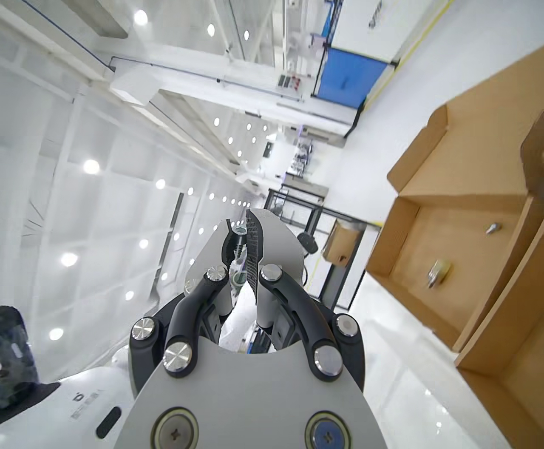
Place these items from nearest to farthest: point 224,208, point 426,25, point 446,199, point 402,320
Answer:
point 446,199
point 402,320
point 426,25
point 224,208

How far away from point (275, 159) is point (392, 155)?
3.900 m

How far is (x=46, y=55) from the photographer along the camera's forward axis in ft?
6.753

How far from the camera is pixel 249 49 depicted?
14.741ft

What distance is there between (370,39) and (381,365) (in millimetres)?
3756

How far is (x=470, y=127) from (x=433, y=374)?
479 millimetres

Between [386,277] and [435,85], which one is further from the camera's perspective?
[435,85]

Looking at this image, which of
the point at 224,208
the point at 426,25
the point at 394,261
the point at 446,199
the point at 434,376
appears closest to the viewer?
the point at 434,376

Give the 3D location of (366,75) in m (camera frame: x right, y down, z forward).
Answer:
(1.835, -2.485, 3.185)

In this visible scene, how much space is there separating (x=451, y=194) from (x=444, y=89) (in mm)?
1957

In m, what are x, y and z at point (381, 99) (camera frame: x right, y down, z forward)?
(2.052, -2.072, 3.180)

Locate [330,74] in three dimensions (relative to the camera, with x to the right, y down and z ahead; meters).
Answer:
(1.289, -2.660, 3.438)

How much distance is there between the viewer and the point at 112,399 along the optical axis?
433mm

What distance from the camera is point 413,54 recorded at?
233.8cm

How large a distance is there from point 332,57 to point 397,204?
375.2cm

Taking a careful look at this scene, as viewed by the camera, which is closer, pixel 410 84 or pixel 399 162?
pixel 399 162

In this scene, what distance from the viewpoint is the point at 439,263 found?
0.386 m

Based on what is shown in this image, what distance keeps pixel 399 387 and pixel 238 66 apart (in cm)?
407.3

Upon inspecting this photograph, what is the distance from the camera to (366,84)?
337.9 cm

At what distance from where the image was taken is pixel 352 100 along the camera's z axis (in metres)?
3.917

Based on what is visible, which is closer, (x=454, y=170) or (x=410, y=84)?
(x=454, y=170)

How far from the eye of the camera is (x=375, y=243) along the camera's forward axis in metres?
0.541

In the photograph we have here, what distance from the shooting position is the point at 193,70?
10.023ft
